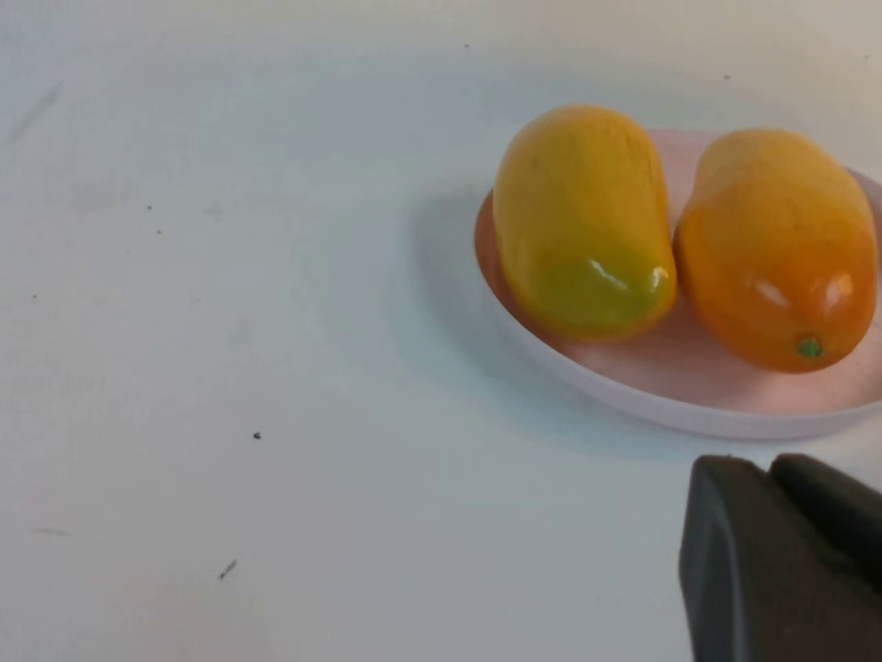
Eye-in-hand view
Does the mango at pixel (580, 193) span more than 14 cm in width? -> No.
Which vertical direction in the frame gets the mango at pixel (580, 193) over to the pink plate at pixel (671, 378)? -> Down.
For horizontal centring in the photo, must the mango at pixel (580, 193) travel left or right? -> Left.
In which horizontal direction must the pink plate at pixel (671, 378) be translated to be centred in the frame? -> Left.
